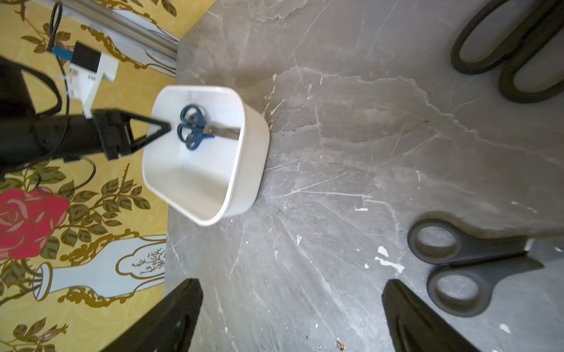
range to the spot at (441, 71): 163 millimeters.
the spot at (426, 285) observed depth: 159 millimeters.
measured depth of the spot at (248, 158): 245 millimeters.
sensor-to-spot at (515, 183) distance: 133 millimeters.
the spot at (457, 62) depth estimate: 151 millimeters.
